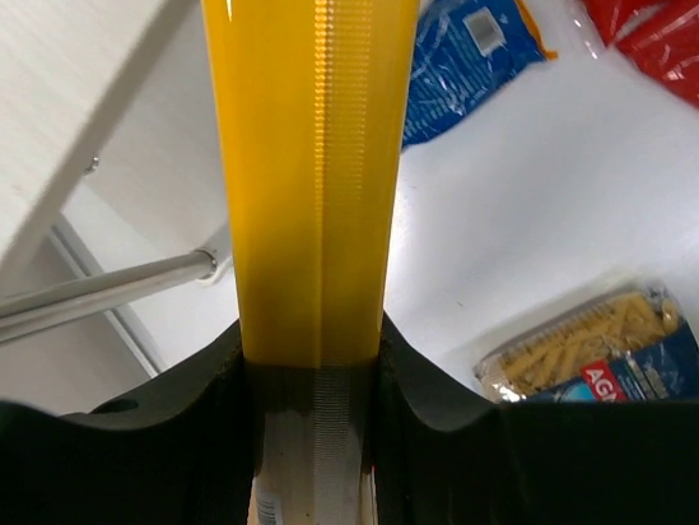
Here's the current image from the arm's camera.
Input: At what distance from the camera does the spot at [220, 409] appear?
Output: Somewhere near 8.9 cm.
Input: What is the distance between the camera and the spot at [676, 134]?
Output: That's 45.2 cm.
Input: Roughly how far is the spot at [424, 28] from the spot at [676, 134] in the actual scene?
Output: About 24.8 cm, straight-line.
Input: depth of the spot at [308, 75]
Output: It's roughly 7.5 cm from the lens.
